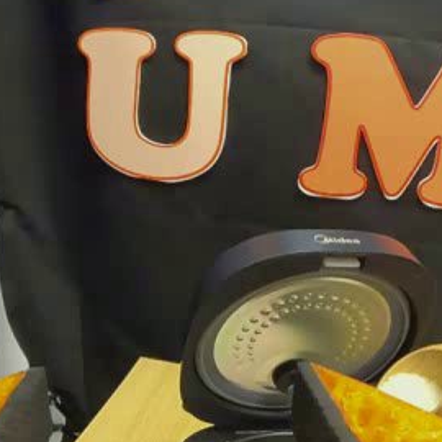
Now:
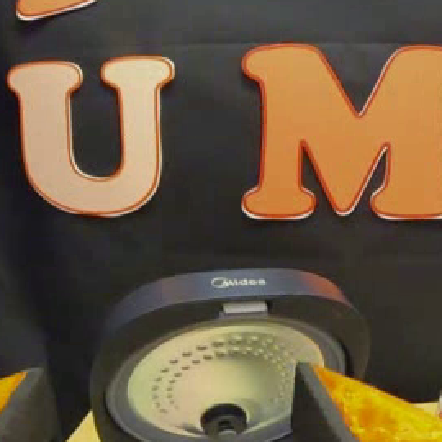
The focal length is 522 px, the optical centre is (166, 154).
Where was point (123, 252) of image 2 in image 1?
[175, 219]
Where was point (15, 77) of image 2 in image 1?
[87, 41]
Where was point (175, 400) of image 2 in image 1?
[254, 352]
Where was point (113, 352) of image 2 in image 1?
[219, 299]
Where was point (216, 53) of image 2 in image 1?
[287, 36]
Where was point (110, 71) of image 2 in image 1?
[183, 43]
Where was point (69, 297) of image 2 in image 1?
[114, 259]
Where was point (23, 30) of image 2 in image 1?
out of view
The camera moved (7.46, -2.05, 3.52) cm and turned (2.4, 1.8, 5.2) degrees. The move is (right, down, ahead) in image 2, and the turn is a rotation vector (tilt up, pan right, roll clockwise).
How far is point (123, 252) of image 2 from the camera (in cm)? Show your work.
In image 1: (175, 219)
Lens distortion: too large to triangulate
Depth ≈ 84.2 cm
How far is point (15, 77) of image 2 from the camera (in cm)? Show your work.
In image 1: (87, 41)
Lens distortion: too large to triangulate
Depth ≈ 84.4 cm
